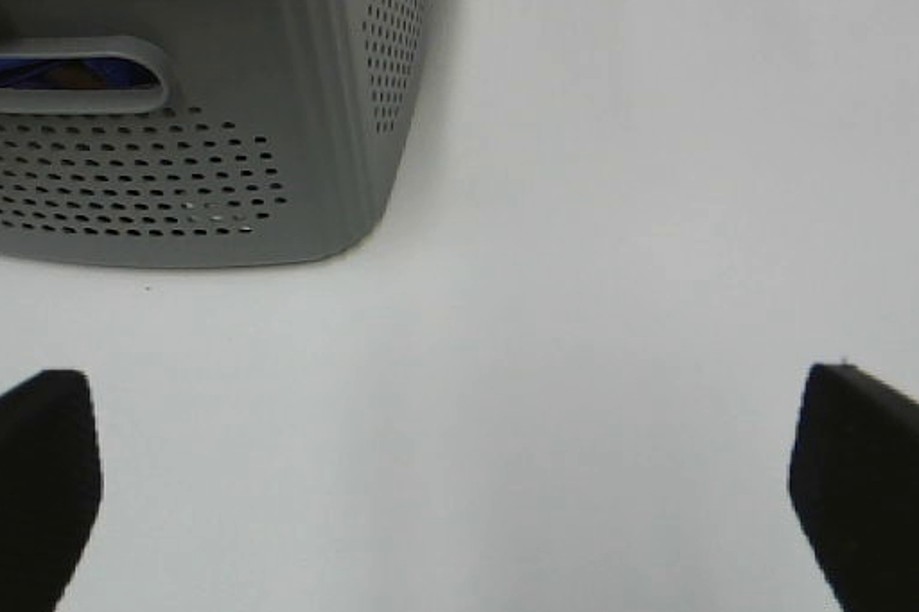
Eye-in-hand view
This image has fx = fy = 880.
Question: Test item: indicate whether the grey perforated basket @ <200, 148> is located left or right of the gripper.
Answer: left

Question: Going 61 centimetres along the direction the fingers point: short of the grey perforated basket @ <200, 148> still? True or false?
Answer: false

